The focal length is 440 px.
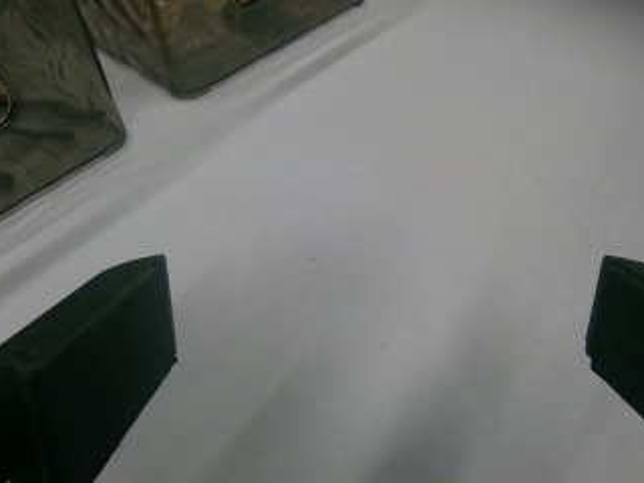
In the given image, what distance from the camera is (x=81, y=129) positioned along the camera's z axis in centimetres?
17.1

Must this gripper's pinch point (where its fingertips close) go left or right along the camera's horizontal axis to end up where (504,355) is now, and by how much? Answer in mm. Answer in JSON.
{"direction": "right", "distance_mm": 44}

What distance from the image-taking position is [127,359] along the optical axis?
7.4 cm

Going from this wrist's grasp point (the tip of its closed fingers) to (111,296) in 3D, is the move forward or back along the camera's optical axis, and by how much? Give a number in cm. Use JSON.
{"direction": "back", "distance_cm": 4.1}

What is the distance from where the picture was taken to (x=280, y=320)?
0.472 feet

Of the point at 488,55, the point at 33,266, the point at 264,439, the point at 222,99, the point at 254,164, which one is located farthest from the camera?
the point at 488,55

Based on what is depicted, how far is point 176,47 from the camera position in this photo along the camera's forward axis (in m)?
0.19

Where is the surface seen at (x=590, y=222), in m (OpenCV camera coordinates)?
(0.110, -0.008, 0.173)

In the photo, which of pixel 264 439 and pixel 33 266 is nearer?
pixel 264 439

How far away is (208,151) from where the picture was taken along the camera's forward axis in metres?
0.19

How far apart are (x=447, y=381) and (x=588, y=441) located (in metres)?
0.04

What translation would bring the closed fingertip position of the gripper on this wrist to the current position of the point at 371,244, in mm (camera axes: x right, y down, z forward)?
(4, -6, 50)

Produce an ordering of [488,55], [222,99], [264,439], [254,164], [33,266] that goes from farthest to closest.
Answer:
[488,55]
[222,99]
[254,164]
[33,266]
[264,439]

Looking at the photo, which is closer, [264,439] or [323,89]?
[264,439]

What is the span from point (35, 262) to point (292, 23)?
17.0cm

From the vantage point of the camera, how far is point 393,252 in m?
0.16

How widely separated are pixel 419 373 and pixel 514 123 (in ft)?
0.46

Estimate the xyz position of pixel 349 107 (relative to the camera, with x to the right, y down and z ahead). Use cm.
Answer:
(1.3, -6.5, 21.2)

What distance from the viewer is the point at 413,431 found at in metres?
0.12

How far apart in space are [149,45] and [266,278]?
0.415 feet

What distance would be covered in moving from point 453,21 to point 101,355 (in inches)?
10.95

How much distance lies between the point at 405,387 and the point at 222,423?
0.179 feet

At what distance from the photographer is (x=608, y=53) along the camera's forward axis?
25.3 cm

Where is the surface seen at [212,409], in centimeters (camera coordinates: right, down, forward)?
(-3.1, 4.8, 12.7)

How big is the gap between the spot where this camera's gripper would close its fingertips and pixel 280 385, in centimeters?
4.8

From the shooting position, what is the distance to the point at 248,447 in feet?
0.40

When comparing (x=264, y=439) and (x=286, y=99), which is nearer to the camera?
(x=264, y=439)
